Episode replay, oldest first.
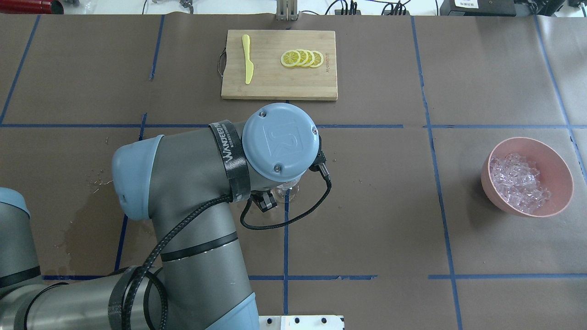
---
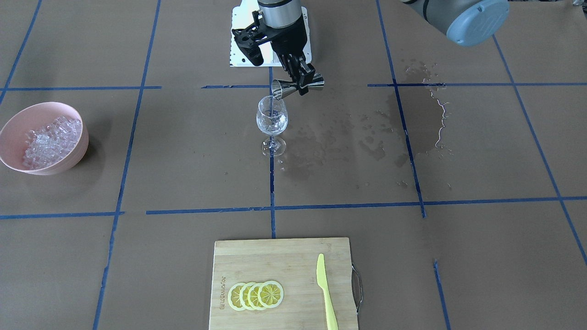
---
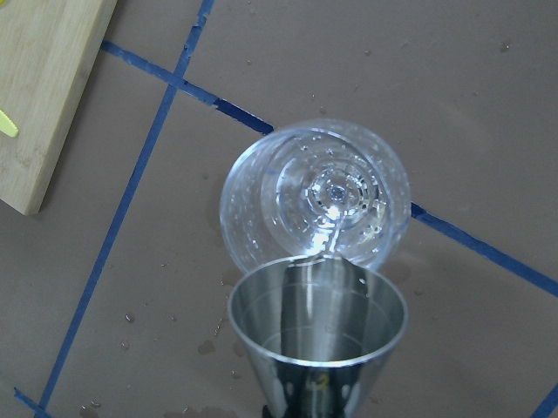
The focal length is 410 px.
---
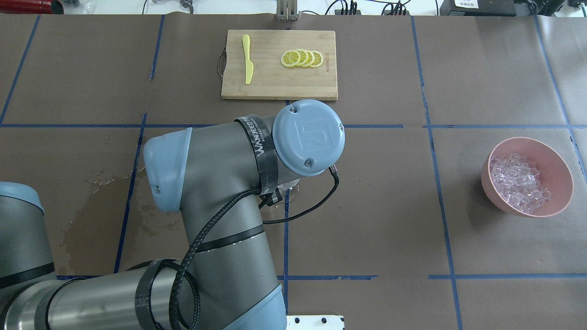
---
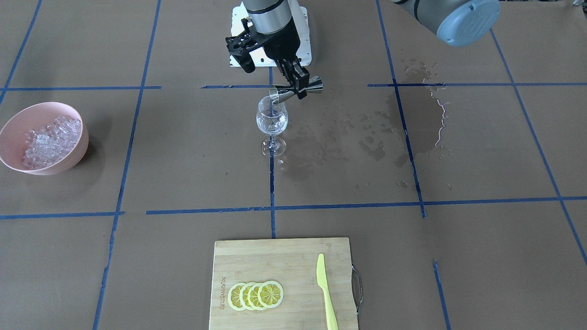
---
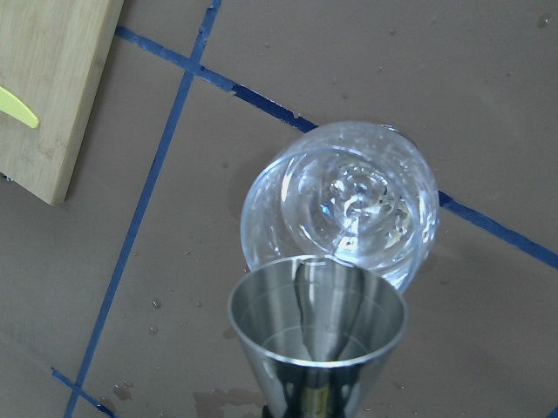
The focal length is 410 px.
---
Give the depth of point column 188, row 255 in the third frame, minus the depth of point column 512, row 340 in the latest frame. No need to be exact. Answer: 7 cm
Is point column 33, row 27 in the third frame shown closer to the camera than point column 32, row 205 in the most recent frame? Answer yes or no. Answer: yes
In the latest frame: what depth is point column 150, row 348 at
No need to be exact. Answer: 43 cm
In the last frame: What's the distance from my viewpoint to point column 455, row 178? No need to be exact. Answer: 30 cm
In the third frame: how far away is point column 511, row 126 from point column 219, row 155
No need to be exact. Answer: 23 cm
